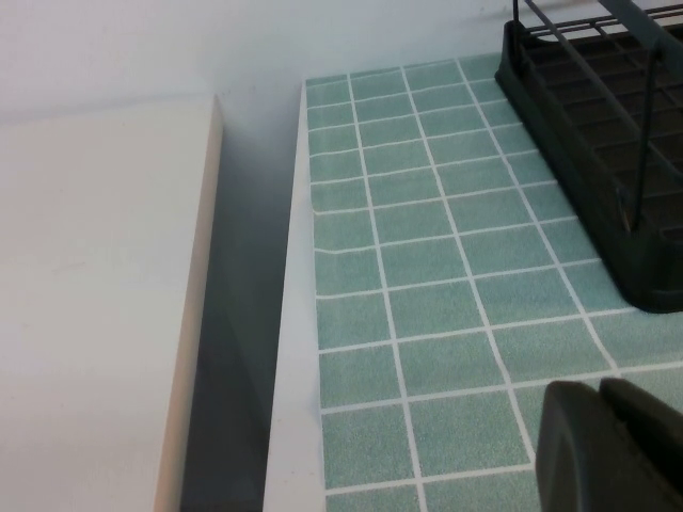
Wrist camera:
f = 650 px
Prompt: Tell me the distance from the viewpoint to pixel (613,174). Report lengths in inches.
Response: 15.3 in

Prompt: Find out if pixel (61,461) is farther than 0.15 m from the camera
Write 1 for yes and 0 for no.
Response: 1

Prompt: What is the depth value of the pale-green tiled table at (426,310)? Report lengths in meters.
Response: 0.381 m

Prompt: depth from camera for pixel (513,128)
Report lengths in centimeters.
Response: 53.2 cm

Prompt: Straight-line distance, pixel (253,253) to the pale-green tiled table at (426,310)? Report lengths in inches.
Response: 17.3 in

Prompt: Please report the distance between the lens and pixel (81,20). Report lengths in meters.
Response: 0.628 m

